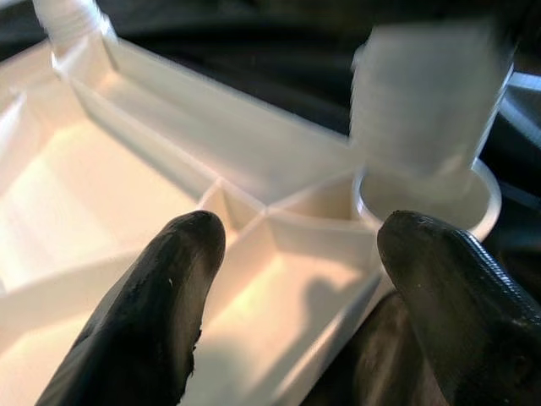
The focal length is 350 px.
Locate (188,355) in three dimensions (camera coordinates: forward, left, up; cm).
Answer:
(7.1, 1.8, -3.2)

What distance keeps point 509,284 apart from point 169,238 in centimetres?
6.9

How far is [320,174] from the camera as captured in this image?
0.548 feet

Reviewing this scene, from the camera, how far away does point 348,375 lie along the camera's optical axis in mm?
127

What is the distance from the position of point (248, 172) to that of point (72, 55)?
0.649 ft

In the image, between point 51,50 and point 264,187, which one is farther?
point 51,50

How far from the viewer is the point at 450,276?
70mm

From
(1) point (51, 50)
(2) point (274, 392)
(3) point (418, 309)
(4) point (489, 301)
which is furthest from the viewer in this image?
(1) point (51, 50)

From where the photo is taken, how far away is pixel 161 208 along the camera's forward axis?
0.604 feet

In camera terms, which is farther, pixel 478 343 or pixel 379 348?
pixel 379 348

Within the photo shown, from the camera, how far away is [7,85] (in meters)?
0.27

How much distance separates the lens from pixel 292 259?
0.478 ft

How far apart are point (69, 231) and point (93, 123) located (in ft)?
0.32

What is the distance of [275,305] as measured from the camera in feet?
0.45

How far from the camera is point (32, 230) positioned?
0.19 m

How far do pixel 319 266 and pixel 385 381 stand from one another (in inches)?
1.86

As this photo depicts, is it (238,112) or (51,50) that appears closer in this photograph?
(238,112)

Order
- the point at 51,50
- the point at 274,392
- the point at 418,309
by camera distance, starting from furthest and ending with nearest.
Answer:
1. the point at 51,50
2. the point at 274,392
3. the point at 418,309

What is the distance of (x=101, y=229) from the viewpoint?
0.598 ft

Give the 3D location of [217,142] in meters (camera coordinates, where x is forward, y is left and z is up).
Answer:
(0.203, 0.033, 0.035)

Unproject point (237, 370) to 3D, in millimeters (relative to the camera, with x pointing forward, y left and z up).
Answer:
(123, 13, -61)

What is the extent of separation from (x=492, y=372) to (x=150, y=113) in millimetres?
234

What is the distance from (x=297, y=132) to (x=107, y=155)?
0.13 meters
